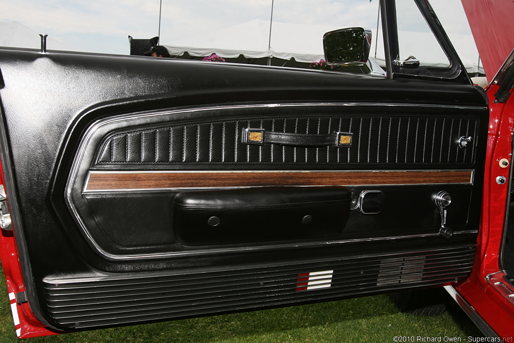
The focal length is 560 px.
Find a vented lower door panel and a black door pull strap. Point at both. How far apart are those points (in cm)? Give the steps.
Vented lower door panel: pixel (248, 285), depth ~ 127.7 cm
Black door pull strap: pixel (296, 138), depth ~ 125.0 cm
Offset across the image ~ 34.9 cm
Depth offset = 127.7 - 125.0 = 2.7 cm
Total distance = sqrt(offset across the image**2 + depth offset**2) = sqrt(34.9**2 + 2.7**2) = 35.0 cm
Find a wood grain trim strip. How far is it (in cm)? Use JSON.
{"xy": [263, 179], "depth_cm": 126.0}
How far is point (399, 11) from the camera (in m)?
1.463
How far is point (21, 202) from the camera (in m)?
1.118
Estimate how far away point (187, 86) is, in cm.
119.5
